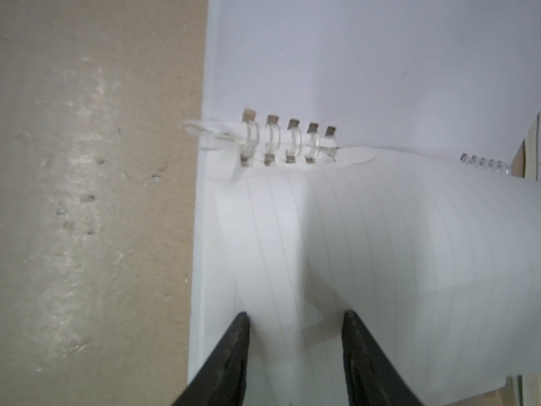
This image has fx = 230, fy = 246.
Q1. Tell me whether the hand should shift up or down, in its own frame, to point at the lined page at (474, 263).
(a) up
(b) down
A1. a

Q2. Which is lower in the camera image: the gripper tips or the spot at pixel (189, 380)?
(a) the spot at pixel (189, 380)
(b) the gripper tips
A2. a

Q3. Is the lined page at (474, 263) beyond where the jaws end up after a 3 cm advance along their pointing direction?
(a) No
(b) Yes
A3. a

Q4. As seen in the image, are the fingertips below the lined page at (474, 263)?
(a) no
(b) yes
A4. b

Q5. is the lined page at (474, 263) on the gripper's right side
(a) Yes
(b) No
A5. a

